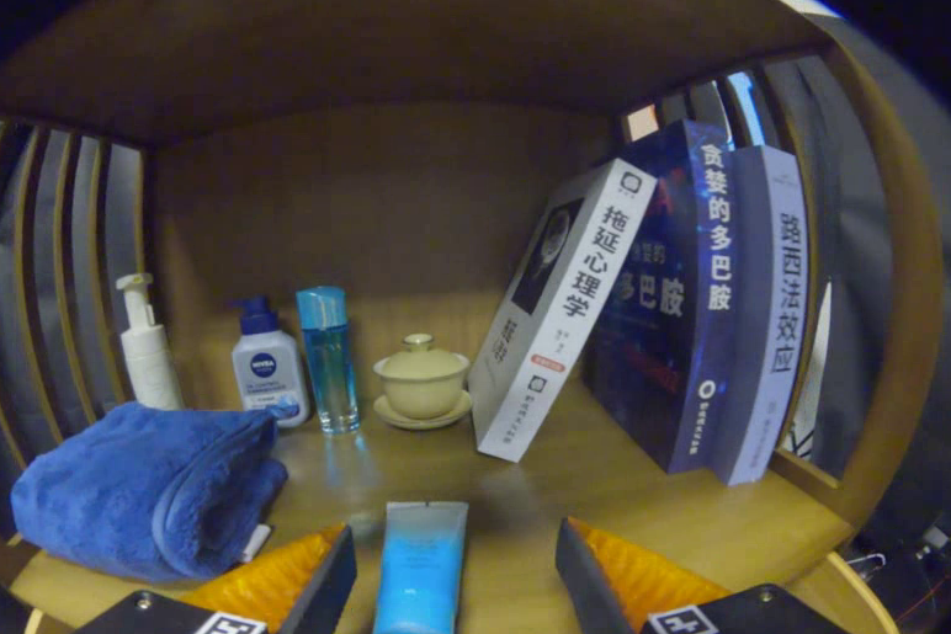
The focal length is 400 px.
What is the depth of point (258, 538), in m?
0.192
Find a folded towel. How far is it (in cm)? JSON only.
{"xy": [153, 488], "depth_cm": 14.7}
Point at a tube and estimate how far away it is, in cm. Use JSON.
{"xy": [423, 577], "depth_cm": 14.3}
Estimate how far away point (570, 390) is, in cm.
41.3
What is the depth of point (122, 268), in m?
0.273
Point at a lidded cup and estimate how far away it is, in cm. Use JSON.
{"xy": [423, 376], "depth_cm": 31.4}
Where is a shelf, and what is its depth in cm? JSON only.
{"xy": [525, 585], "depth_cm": 16.7}
